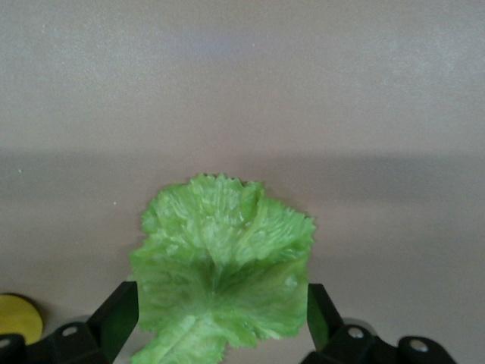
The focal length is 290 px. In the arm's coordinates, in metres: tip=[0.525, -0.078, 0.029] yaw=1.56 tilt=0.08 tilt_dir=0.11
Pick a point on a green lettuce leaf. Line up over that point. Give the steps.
Green lettuce leaf: pixel (220, 263)
Where the gripper would land: (226, 271)
Gap right in the image ≈ -0.004 m
Gap up in the image ≈ 0.005 m
Image right, in the arm's axes = (cos(yaw), sin(yaw)) = (cos(1.56), sin(1.56)) = (0.011, 1.000)
Image up, in the arm's axes = (-sin(yaw), cos(yaw)) = (-1.000, 0.011)
Move = gap right × image right + gap up × image up = -0.004 × (0.011, 1.000) + 0.005 × (-1.000, 0.011) = (-0.005, -0.004) m
New position = tip + move = (0.525, -0.078) + (-0.005, -0.004) = (0.520, -0.082) m
Distance to move = √((-0.005)² + (-0.004)²) = 0.006 m
Lined up to begin with (within 0.02 m)? 0.006 < 0.02, so yes
